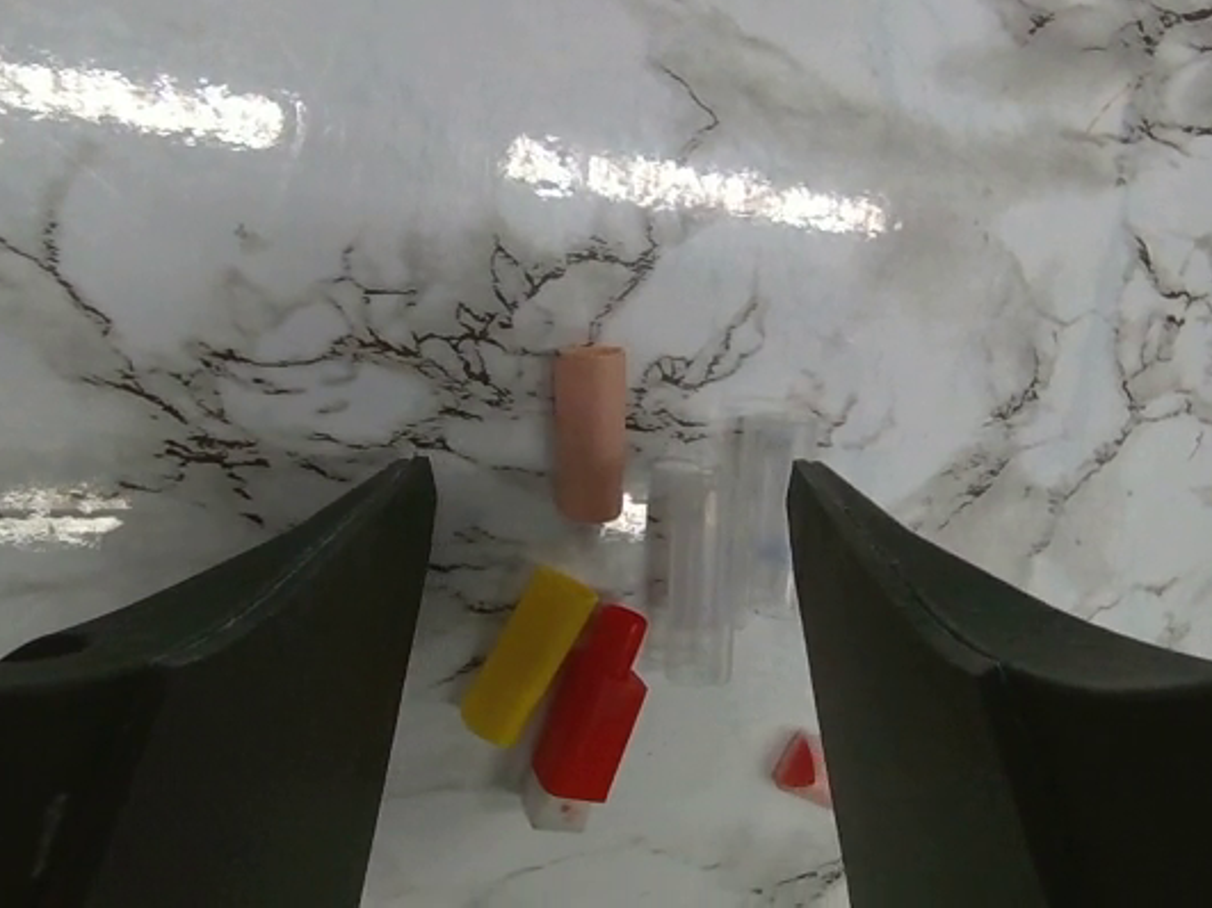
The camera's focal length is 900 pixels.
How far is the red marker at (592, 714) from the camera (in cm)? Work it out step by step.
Physical size ≈ 4.2 cm
Edge pixels: (552, 827), (630, 610)
Apparent size = sqrt((630 - 552)^2 + (827 - 610)^2) = 231 px
Depth = focal length * physical size / apparent size = 900 * 4.2 / 231 = 16.4 cm
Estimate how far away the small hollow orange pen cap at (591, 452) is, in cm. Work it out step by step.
Physical size ≈ 3.2 cm
Edge pixels: (591, 345), (591, 521)
Apparent size = 521 - 345 = 176 px
Depth = focal length * physical size / apparent size = 900 * 3.2 / 176 = 16.4 cm
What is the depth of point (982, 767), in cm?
6.5
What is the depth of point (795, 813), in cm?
19.7
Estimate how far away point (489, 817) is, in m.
0.168
